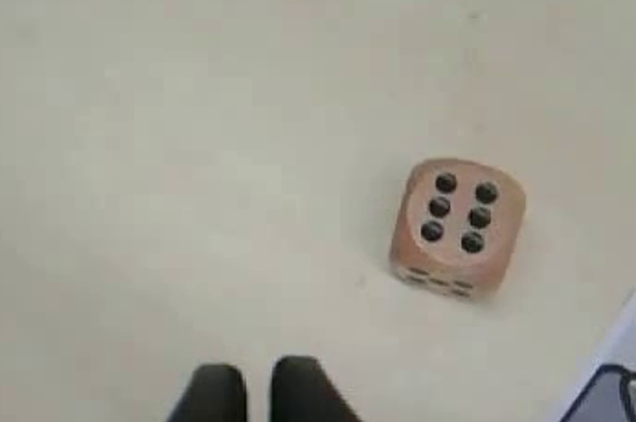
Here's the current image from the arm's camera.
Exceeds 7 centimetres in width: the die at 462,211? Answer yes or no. No
